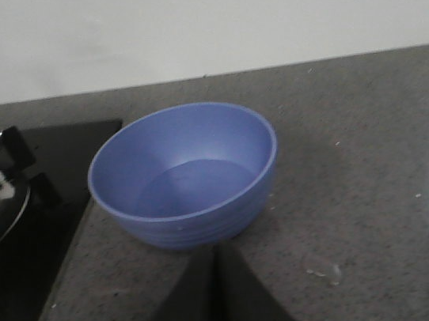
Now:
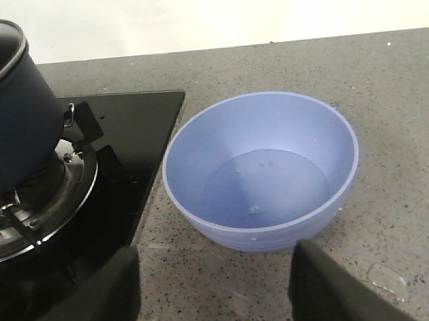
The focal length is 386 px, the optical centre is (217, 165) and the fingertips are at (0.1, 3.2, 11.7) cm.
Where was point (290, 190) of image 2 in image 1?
[220, 189]
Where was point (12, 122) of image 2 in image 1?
out of view
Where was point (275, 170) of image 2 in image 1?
[208, 176]
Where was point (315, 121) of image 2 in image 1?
[238, 126]
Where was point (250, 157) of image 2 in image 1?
[184, 167]
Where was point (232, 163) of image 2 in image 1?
[166, 173]
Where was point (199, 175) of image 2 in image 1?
[132, 185]
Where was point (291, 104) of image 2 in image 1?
[216, 113]
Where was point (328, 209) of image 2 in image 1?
[249, 194]
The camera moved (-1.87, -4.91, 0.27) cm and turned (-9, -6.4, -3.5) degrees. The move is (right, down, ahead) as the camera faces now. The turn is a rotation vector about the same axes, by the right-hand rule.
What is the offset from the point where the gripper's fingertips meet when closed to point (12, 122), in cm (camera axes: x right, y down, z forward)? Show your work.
In image 1: out of view, so can't triangulate
Depth ≈ 30.3 cm
Right of the camera ≈ -15.9 cm
Down from the camera ≈ -3.3 cm
Offset = (right, down, depth) - fingertips = (-15.9, -3.3, 30.3) - (0.1, 3.2, 11.7) = (-16.0, -6.5, 18.6) cm
Between the fingers? no
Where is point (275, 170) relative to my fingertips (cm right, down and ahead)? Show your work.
In image 1: (208, 176)
Lens distortion: small
Without the rotation = (208, 176) rotated by (9, 6.4, 3.5) degrees = (253, 116)
Parallax in y = 116 - 170 = -54 px
Pixels from centre = 116 - 165 = -49 px
Depth = (focal length * move down - pixels from centre * move ahead) / parallax = (386 * (-4.91) - (-49) * 0.27) / (-54) = (-1895.26 - (-13.23)) / (-54) = -1882.03 / (-54) = 34.9 cm
Right of the camera = (x - centre x) * depth / focal length = (275 - 217) * 34.9 / 386 = 5.2 cm
Down from the camera = (y - centre y) * depth / focal length = (170 - 165) * 34.9 / 386 = 0.5 cm
Offset = (right, down, depth) - fingertips = (5.2, 0.5, 34.9) - (0.1, 3.2, 11.7) = (5.1, -2.7, 23.2) cm
Between the fingers? no
